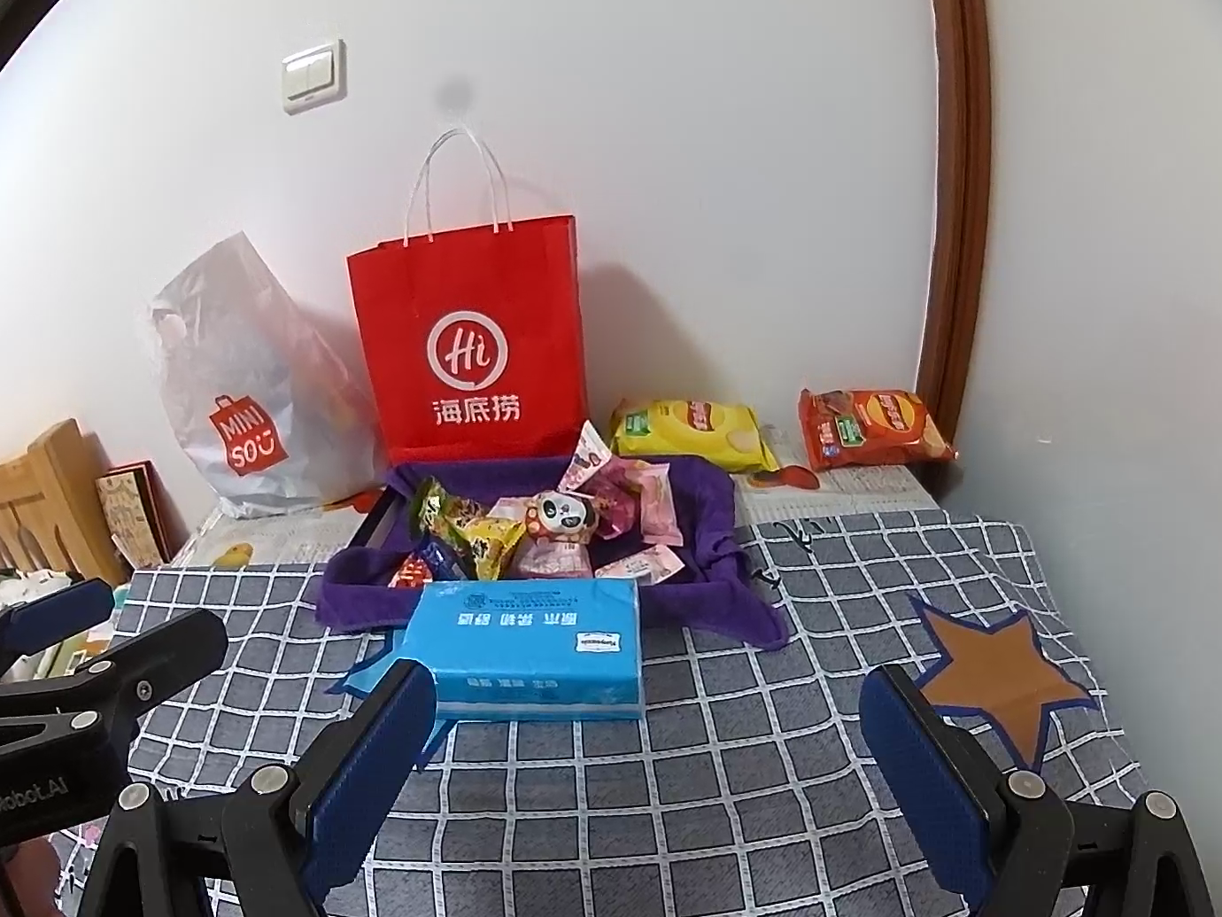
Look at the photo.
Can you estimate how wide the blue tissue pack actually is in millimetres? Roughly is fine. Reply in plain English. About 93 mm across.
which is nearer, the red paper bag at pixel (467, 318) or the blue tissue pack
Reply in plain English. I'd say the blue tissue pack.
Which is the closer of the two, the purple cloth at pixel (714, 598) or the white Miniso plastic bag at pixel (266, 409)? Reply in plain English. Should be the purple cloth.
